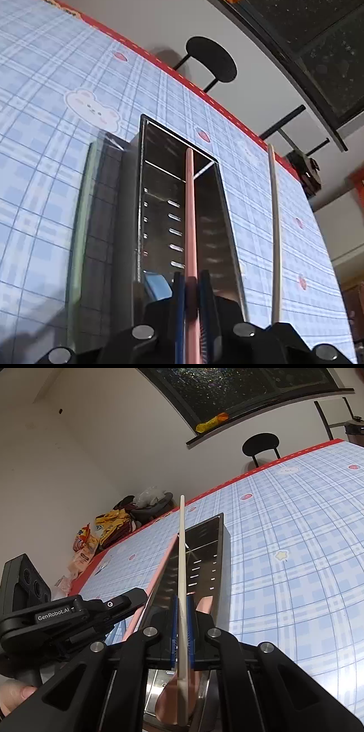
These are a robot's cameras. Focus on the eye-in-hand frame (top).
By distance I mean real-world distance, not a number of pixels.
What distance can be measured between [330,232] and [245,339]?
190.7cm

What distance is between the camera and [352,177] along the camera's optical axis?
5.582 feet

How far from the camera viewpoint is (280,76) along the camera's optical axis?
123.1 centimetres

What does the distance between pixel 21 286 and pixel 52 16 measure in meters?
0.387

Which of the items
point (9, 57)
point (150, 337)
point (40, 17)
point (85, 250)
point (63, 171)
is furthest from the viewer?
point (40, 17)

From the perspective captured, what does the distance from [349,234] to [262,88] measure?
3.657ft

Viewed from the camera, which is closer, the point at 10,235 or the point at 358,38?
the point at 10,235

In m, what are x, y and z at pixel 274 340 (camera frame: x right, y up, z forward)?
(0.029, -0.048, 0.067)

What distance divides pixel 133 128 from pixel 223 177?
0.478 feet

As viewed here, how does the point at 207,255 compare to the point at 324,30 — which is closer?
the point at 207,255

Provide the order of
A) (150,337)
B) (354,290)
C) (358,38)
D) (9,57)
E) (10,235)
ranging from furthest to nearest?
(358,38) → (354,290) → (9,57) → (10,235) → (150,337)

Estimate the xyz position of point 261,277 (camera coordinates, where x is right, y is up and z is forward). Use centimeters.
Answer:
(9.4, -11.0, 28.6)

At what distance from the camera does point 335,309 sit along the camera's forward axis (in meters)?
0.395

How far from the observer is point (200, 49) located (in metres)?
0.975

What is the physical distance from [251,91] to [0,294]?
4.544 feet

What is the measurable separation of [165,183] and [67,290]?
0.150m

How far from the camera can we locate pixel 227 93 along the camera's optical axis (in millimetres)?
1311

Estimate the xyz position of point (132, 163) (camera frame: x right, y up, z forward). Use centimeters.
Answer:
(-3.8, 1.5, 20.4)

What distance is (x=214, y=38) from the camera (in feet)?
3.574

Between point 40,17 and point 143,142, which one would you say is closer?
point 143,142

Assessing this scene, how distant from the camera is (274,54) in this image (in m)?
1.146

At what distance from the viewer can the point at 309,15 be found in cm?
108.1

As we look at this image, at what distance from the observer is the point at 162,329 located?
7.7 centimetres
